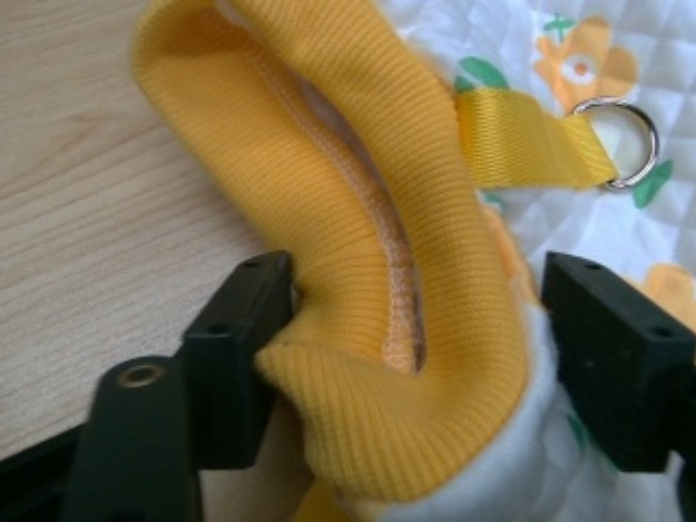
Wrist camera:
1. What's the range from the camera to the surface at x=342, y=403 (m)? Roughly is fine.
Close to 0.07 m.
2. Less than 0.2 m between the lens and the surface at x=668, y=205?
Yes
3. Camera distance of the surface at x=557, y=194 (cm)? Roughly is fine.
Depth: 10 cm.
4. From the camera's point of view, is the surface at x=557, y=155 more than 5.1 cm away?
Yes
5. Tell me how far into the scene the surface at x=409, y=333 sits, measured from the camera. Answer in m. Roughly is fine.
Roughly 0.08 m from the viewpoint.
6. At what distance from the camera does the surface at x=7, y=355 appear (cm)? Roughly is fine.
Roughly 10 cm.
